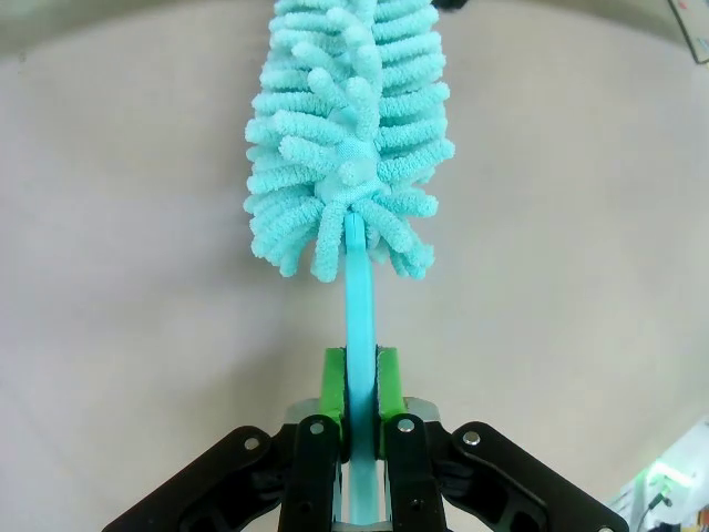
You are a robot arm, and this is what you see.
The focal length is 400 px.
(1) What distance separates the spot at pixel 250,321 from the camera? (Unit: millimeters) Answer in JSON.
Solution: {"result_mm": 199}
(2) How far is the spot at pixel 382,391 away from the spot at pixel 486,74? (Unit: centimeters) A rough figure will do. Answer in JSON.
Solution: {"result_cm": 22}
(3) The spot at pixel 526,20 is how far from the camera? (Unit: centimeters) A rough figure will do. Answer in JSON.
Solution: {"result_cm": 25}
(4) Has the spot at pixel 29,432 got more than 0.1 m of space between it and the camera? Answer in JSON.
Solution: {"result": true}
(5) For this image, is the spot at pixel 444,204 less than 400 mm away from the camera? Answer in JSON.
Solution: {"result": true}
